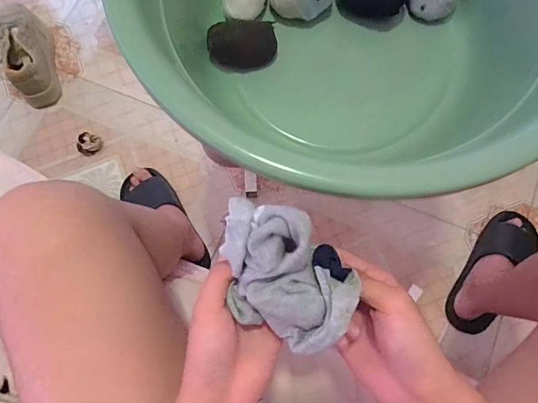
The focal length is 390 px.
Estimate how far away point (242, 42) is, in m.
0.451
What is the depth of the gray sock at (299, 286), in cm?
27.9
